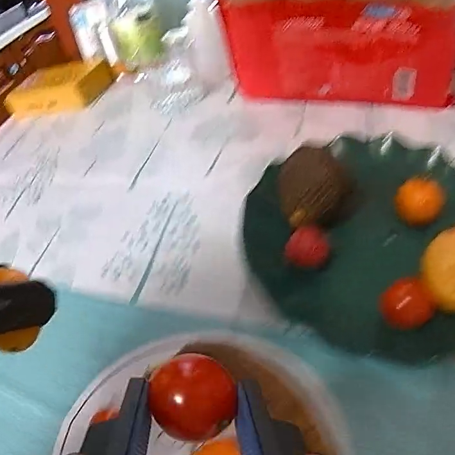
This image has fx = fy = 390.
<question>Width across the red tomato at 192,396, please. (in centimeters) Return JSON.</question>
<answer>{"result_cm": 2.6}</answer>
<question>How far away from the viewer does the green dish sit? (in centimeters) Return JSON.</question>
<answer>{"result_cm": 28.9}</answer>
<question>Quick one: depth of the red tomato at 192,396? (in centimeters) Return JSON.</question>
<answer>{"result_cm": 11.2}</answer>
